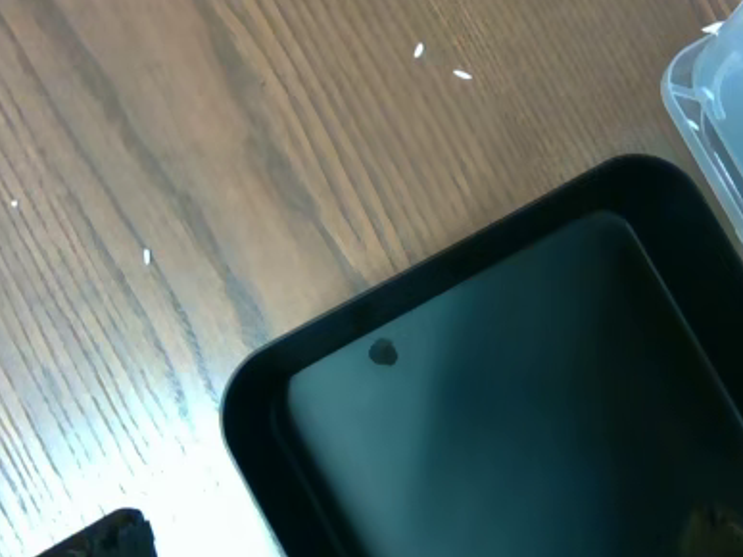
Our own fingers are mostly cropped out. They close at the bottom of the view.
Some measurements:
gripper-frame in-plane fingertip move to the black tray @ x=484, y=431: Right by 3 cm; down by 8 cm.
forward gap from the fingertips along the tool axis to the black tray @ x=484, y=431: 14 cm.
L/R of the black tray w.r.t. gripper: Right.
